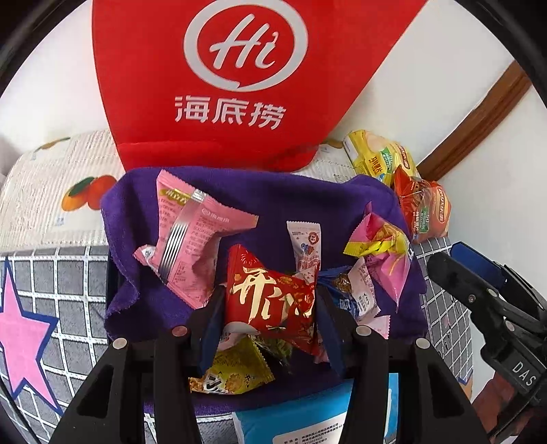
* **the yellow packet at pixel (232, 372) camera distance:** 119 mm
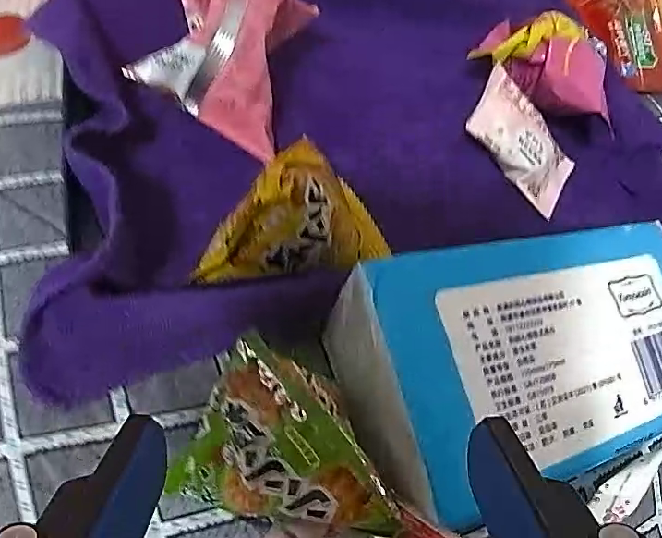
* **the green snack bag at pixel (291, 443) camera distance:** 146 mm
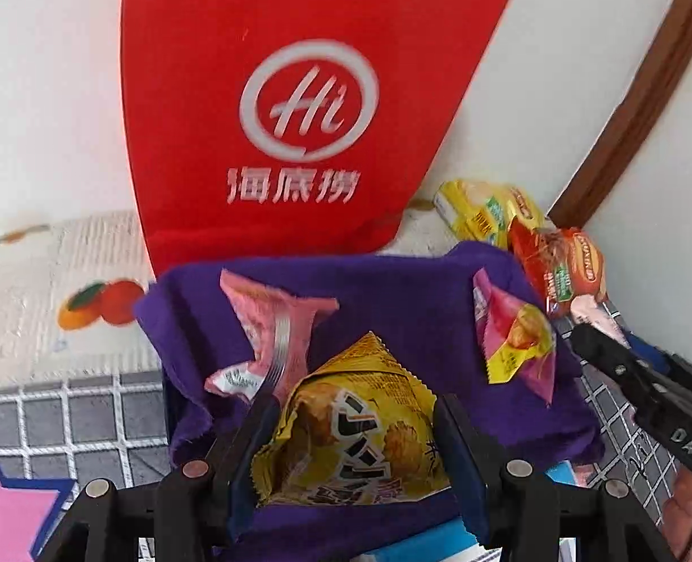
* **the purple cloth at pixel (408, 309) camera distance:** 301 mm
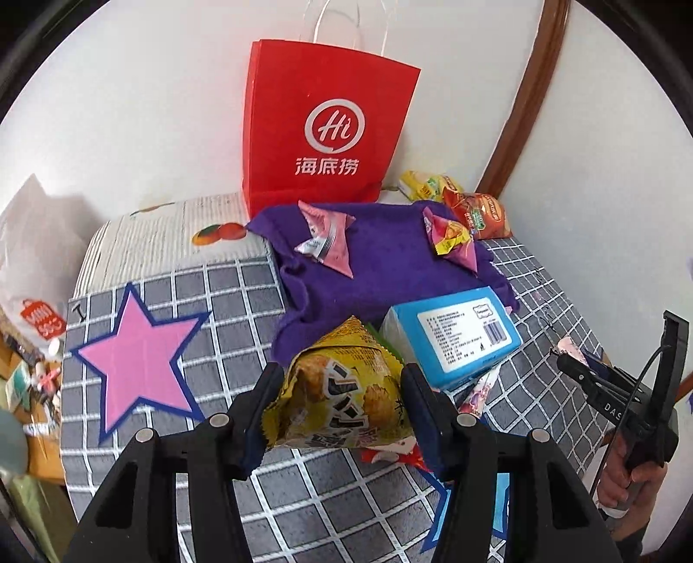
* **the point at (517, 356) camera distance:** 318 mm
